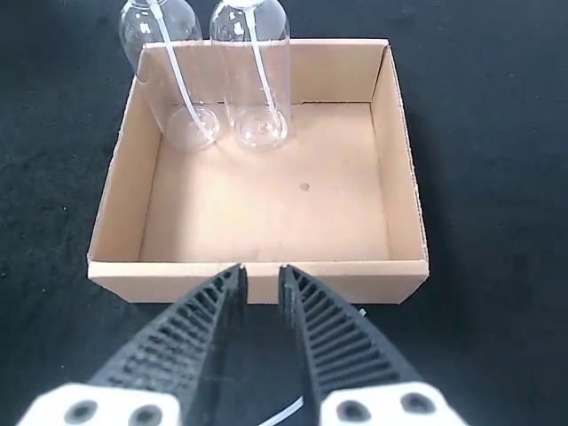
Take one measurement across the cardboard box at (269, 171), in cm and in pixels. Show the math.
Actual span ≈ 16.6 cm
Opposite edges: (109, 171), (413, 171)
Span in pixels = 413 - 109 = 304 px
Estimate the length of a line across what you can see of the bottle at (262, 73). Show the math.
Actual span ≈ 3.9 cm
Opposite edges: (225, 75), (289, 73)
Span in pixels = sqrt((289 - 225)^2 + (75 - 73)^2) = 64 px
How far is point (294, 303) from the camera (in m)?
0.12
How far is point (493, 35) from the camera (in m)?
0.33
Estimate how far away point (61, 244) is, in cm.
25.2
